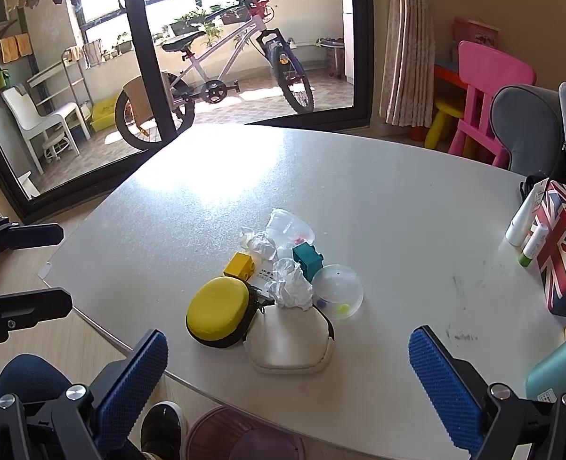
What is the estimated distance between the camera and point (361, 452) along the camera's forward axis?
187 millimetres

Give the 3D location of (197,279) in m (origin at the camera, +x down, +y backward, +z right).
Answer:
(0.060, -0.346, -0.107)

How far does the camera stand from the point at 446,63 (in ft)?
3.609

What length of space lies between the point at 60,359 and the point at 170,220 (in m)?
0.815

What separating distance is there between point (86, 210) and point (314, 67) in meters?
2.383

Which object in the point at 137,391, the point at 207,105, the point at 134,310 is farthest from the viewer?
the point at 207,105

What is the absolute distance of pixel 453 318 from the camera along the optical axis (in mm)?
266

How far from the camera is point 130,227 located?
1.443ft

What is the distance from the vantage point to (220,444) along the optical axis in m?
0.482

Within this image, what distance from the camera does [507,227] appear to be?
1.154 feet

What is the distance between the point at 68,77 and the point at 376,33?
8.851ft

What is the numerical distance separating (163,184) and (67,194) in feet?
4.426

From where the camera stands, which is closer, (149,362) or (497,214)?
(149,362)

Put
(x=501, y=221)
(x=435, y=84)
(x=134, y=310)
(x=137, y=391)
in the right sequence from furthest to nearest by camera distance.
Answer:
(x=435, y=84), (x=501, y=221), (x=134, y=310), (x=137, y=391)

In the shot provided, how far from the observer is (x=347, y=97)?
79.57 inches

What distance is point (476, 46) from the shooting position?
2.484 ft

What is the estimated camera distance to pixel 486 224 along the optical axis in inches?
14.22

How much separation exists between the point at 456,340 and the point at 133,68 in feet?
10.504

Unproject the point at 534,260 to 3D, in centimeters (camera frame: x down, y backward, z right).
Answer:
(3.5, -29.9, 36.3)

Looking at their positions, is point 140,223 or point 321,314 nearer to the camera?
point 321,314

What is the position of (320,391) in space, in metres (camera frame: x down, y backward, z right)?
(0.147, -0.234, 0.034)

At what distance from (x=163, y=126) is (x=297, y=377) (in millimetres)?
1417

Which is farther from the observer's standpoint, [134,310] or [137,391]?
[134,310]
